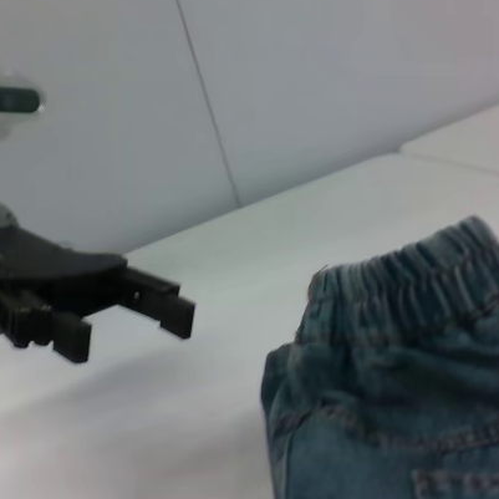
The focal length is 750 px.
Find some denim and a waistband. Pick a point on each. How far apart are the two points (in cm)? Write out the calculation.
Denim: pixel (400, 393), depth ≈ 37.0 cm
Waistband: pixel (400, 296), depth ≈ 35.9 cm
Difference in the image plane ≈ 4.9 cm
Depth difference = 37.0 - 35.9 = 1.1 cm
Total distance = √(difference in the image plane² + depth difference²) = √(4.9² + 1.1²) = 5.0 cm
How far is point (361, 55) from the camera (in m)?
0.888
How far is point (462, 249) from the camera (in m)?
0.347
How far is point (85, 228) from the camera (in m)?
0.867
